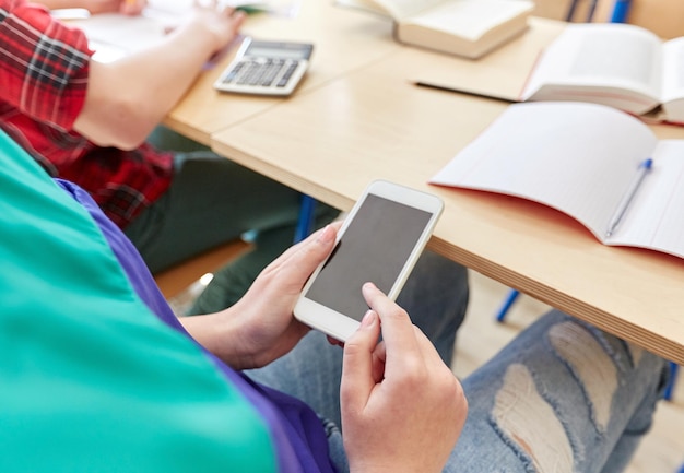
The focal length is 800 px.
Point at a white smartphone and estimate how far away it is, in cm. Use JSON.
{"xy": [368, 256], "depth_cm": 76.3}
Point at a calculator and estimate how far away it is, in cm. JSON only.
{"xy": [266, 68], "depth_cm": 102.4}
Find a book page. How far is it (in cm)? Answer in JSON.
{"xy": [557, 158], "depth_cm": 79.5}
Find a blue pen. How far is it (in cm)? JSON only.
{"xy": [628, 196], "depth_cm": 77.8}
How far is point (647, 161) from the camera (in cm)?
81.3
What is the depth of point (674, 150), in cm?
83.1
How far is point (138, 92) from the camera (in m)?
0.92
